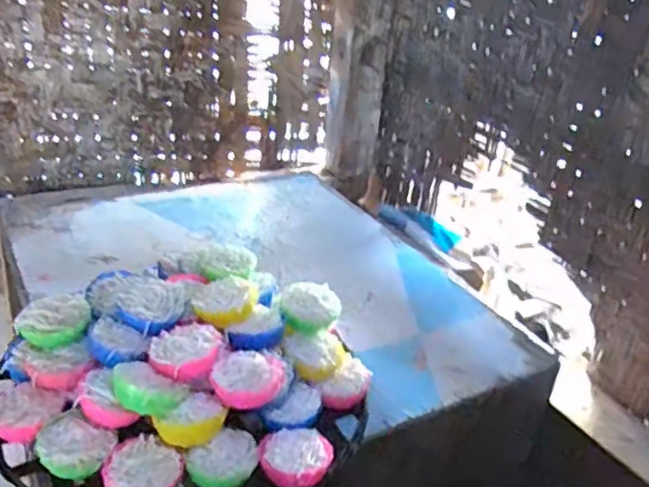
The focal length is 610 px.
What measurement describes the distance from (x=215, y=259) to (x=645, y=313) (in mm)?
592

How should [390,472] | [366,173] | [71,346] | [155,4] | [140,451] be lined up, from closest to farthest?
[140,451] < [71,346] < [390,472] < [155,4] < [366,173]

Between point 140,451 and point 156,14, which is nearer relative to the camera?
point 140,451

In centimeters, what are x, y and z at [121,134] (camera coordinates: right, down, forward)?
(-39.2, -21.0, 118.5)

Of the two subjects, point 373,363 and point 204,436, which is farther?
point 373,363

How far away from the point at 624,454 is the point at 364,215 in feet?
1.67

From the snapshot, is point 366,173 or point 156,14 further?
point 366,173

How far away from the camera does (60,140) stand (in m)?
1.15

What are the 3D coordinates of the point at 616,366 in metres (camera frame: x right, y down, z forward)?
(0.422, 0.178, 0.887)

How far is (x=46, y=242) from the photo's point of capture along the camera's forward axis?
79.8cm

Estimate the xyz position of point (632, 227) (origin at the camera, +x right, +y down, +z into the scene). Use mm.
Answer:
(418, -21, 832)

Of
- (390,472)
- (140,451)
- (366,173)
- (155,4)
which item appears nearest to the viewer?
(140,451)

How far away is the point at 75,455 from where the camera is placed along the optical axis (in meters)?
0.48

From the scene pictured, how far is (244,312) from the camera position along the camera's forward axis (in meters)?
0.57

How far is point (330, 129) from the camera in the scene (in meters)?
1.32

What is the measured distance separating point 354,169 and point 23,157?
0.66m

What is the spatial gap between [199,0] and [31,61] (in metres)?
0.32

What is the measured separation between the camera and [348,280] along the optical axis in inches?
32.94

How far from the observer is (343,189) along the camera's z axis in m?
1.35

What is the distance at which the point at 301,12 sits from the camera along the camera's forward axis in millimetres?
1214

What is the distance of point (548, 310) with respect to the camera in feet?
3.50

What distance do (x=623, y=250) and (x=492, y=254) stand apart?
0.33 m

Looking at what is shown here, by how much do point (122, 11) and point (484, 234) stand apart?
800 millimetres
